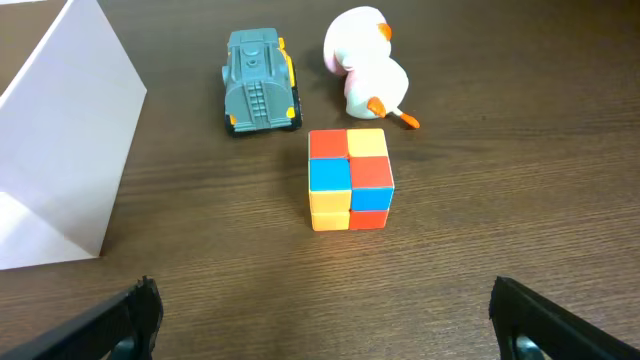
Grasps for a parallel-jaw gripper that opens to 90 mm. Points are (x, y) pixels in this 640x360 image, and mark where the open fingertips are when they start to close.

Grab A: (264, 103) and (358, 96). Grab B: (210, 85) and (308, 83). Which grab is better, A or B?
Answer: B

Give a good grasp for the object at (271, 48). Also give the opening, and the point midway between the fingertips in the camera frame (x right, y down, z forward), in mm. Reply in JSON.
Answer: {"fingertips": [[212, 85], [306, 84]], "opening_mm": 78, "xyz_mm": [-48, -77, 266]}

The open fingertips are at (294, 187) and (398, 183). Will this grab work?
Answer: Yes

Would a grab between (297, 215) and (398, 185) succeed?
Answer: Yes

